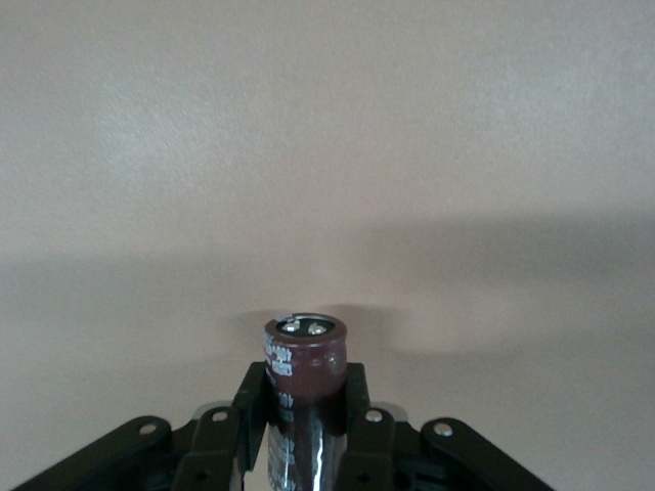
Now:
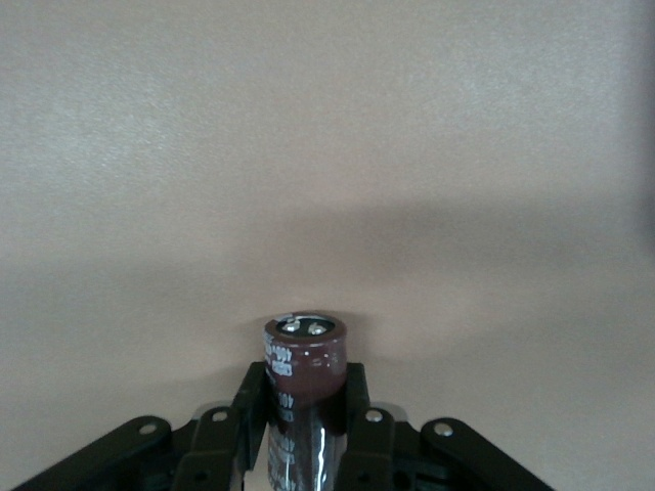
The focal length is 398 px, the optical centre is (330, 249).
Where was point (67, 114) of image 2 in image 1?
[189, 166]
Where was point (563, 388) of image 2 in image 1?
[608, 428]
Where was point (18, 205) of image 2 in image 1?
[145, 237]
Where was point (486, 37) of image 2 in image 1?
[552, 110]
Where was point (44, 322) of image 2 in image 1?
[156, 334]
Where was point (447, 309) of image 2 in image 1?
[501, 347]
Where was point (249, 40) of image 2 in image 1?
[342, 109]
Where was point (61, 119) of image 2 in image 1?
[184, 170]
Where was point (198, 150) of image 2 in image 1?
[292, 200]
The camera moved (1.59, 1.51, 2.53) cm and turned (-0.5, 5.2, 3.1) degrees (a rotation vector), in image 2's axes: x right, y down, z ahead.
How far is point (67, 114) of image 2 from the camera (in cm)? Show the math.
Same point in image 1: (189, 166)
Lens distortion: small
With the camera's turn undone = (189, 166) rotated by (0.5, -5.2, -3.1) degrees = (142, 168)
Disparity in x = 142 - 67 = 75 px
Pixels from centre = 142 - 330 = -188 px
Depth = (focal length × move right - pixels from centre × move ahead) / disparity = (398 × 1.59 - (-188) × 2.53) / 75 = (632.82 - (-475.64)) / 75 = 1108.46 / 75 = 14.8 cm
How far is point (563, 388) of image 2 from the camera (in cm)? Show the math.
Same point in image 1: (608, 428)
Lens distortion: small
With the camera's turn undone = (608, 428) rotated by (0.5, -5.2, -3.1) degrees = (565, 400)
Disparity in y = 400 - 388 = 12 px
Pixels from centre = 400 - 249 = 151 px
Depth = (focal length × move down - pixels from centre × move ahead) / disparity = (398 × 1.51 - 151 × 2.53) / 12 = (600.98 - 382.03) / 12 = 218.95 / 12 = 18.2 cm
